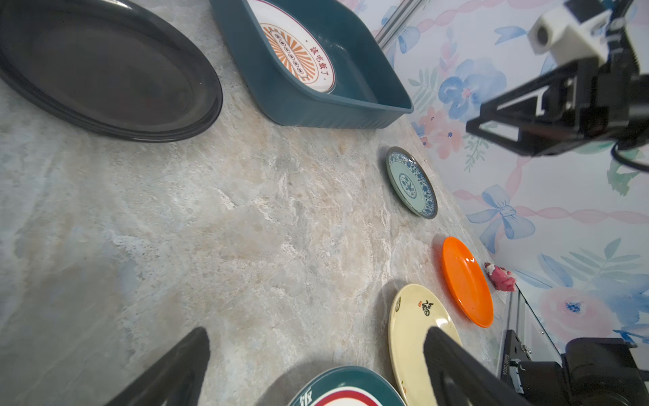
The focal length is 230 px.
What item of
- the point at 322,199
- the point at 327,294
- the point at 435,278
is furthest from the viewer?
the point at 435,278

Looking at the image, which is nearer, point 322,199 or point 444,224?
point 322,199

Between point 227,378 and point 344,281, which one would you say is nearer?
point 227,378

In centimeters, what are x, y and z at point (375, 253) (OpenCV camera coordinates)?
(7.6, 6.0, 30.8)

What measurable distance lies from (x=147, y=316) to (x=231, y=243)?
0.07 m

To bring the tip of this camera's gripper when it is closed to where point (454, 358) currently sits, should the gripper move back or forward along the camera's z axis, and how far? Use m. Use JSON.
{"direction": "back", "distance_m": 0.021}

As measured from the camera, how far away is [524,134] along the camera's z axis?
0.28 meters

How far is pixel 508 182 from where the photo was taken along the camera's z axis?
571 millimetres

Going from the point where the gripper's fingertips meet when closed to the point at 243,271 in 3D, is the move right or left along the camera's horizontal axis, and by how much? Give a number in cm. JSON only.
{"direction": "left", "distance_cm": 6.4}

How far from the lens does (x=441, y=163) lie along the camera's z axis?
65.9 cm

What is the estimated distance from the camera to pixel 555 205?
52.5 centimetres

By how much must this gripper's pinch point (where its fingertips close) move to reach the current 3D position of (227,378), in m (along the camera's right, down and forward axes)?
(-0.064, 0.060, 0.061)

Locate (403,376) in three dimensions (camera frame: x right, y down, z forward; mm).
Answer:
(92, 174, 248)

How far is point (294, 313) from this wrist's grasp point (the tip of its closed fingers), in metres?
0.12

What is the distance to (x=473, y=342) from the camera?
364 mm

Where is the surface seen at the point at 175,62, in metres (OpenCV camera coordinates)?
(-0.149, -0.139, 0.234)

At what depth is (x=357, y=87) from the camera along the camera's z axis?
493 millimetres

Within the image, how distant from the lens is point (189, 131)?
0.20 meters

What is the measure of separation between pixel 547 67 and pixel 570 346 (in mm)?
514

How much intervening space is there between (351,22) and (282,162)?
372 millimetres

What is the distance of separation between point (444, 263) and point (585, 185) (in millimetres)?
395

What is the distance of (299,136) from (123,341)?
0.854 feet

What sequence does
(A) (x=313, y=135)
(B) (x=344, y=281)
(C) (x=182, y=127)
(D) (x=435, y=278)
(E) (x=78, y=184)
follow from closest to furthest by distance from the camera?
(E) (x=78, y=184), (C) (x=182, y=127), (B) (x=344, y=281), (A) (x=313, y=135), (D) (x=435, y=278)

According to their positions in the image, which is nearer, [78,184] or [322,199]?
[78,184]

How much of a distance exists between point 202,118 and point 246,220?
0.319ft

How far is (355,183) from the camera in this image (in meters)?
0.35

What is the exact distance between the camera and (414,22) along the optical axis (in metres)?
0.63
